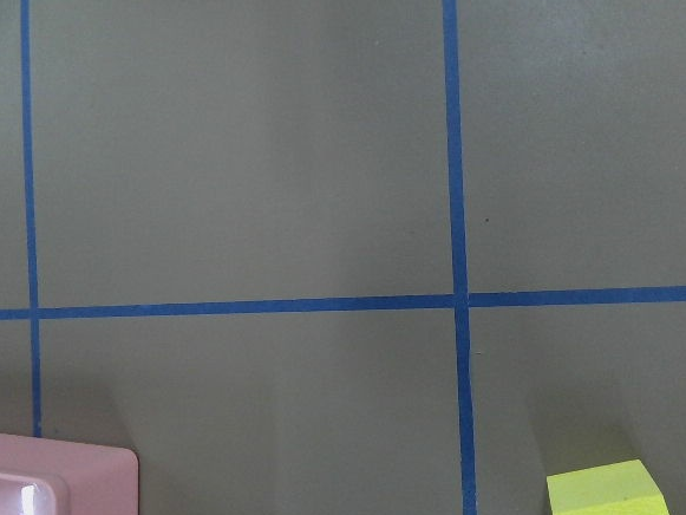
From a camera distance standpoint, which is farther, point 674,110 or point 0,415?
point 0,415

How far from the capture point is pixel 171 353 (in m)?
0.47

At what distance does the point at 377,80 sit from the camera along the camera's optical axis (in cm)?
41.7

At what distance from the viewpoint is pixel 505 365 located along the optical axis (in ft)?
1.26

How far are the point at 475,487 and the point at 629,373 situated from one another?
13.2 cm

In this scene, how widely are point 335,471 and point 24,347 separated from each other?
1.053 ft

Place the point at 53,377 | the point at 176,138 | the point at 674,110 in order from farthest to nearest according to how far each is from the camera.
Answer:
the point at 53,377 → the point at 176,138 → the point at 674,110

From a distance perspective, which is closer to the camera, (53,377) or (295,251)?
(295,251)

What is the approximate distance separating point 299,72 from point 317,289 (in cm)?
17.4

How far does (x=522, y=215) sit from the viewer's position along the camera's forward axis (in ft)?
1.26

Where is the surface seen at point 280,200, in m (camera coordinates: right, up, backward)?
(-0.050, 0.046, -0.438)

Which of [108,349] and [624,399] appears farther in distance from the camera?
[108,349]

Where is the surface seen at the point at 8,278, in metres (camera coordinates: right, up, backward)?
(-0.321, -0.020, -0.519)

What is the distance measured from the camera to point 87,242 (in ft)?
1.62

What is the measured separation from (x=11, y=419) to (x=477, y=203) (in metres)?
0.47

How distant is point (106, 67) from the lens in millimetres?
491

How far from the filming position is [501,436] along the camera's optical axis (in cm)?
38.4

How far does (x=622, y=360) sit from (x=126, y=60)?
0.47 meters

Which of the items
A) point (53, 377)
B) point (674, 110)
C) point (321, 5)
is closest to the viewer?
point (674, 110)

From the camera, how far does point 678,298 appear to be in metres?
0.35

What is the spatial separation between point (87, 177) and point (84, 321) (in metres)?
0.13

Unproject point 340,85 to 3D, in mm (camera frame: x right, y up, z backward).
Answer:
(-2, 134, -425)

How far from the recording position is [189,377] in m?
0.46
